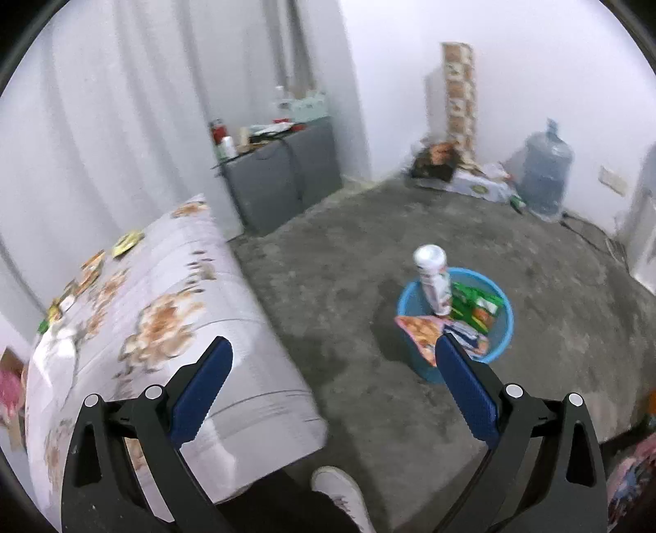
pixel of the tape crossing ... Tape crossing not visible.
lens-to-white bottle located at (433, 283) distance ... 19 in.
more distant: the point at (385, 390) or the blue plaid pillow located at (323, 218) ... No blue plaid pillow in this image.
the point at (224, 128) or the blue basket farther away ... The point at (224, 128).
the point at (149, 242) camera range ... 17 in.
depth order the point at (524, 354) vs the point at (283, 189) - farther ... The point at (283, 189).
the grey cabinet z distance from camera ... 44 in.
